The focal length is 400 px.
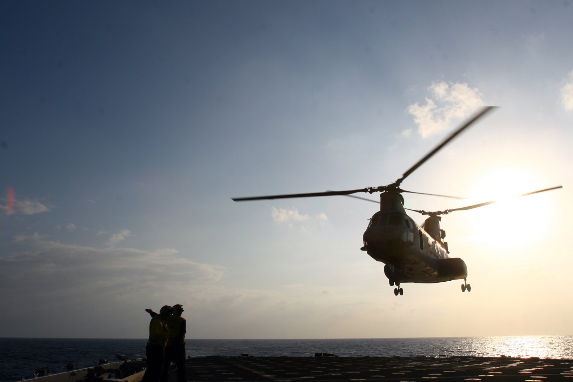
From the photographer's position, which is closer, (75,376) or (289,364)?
(75,376)

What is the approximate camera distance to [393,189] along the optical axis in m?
19.5

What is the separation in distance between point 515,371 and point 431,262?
21.1ft

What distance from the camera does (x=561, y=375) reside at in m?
15.9

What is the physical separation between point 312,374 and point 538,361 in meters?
19.3

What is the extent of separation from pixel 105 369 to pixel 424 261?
16799mm

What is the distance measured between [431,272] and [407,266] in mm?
3608

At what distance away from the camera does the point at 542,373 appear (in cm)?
1706

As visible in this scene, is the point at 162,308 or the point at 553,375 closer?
the point at 162,308

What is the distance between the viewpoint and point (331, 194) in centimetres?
1819

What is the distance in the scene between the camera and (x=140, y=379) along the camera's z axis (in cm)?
1608

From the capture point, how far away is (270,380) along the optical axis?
1441cm

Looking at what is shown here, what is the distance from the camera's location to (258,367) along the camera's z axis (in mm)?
22360

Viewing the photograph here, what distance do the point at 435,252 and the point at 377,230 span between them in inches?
285

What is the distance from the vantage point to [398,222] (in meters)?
18.3

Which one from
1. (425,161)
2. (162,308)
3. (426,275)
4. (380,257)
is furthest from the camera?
(426,275)

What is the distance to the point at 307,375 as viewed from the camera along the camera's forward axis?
16802 millimetres

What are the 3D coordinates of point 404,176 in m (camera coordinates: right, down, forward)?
(5.23, -0.60, 17.64)

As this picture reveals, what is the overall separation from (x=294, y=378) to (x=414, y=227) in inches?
357

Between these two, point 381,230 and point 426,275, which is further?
point 426,275

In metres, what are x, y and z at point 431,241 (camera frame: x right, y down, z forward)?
(8.24, 2.92, 22.61)

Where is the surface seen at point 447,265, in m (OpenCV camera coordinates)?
(9.97, 4.64, 24.57)

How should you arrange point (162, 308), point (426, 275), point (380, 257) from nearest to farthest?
point (162, 308) < point (380, 257) < point (426, 275)
